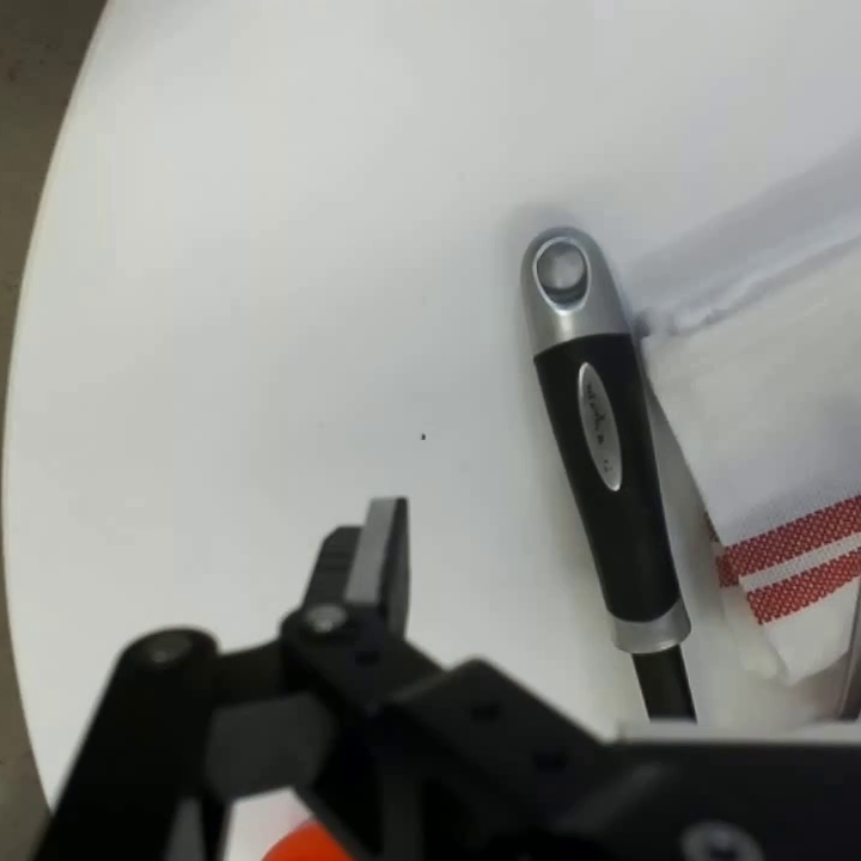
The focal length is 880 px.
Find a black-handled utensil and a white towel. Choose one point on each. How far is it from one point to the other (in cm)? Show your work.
Black-handled utensil: pixel (582, 336), depth ≈ 25.1 cm
White towel: pixel (832, 360), depth ≈ 24.4 cm
Difference in the image plane ≈ 6.9 cm
Depth difference = 25.1 − 24.4 = 0.7 cm
Distance = √(difference in the image plane² + depth difference²) = √(6.9² + 0.7²) = 6.9 cm
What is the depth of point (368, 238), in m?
0.270
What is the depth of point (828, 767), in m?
0.093
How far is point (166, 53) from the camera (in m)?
0.261
